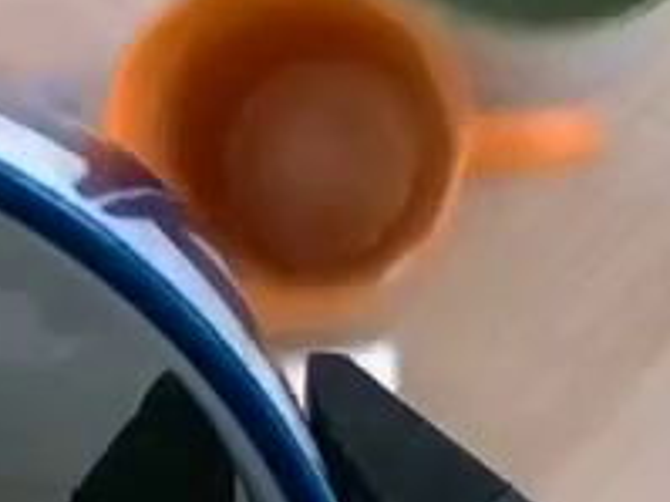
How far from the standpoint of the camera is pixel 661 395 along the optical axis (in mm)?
349

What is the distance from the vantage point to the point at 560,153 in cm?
27.5

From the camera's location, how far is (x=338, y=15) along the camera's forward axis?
0.29m

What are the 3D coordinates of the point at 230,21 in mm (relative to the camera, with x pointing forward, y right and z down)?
(285, -28, -60)

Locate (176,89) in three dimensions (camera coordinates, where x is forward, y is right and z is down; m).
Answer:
(0.295, -0.044, -0.044)

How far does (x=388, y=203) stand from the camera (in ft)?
1.16

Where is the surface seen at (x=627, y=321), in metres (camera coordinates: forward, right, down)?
(0.349, 0.086, 0.021)

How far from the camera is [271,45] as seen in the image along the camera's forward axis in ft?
1.03

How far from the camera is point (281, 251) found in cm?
35.5

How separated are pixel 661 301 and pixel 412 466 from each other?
281 mm

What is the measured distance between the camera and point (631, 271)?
0.35 m

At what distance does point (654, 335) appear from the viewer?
0.35m

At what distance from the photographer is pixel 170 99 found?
0.29m
